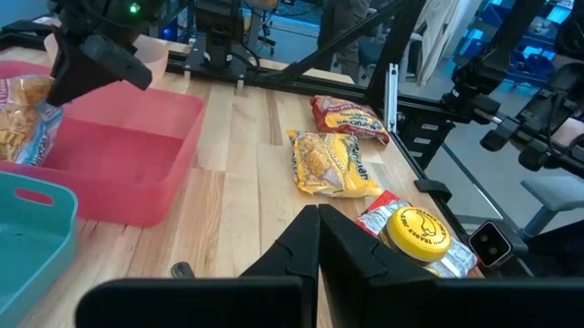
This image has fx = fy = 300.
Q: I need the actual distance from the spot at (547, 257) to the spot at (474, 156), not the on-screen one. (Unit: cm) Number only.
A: 216.3
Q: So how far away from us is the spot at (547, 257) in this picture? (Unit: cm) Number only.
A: 69.7
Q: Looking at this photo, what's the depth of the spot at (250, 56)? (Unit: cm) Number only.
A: 67.8
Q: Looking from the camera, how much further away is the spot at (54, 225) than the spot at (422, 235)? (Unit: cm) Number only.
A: 3.5
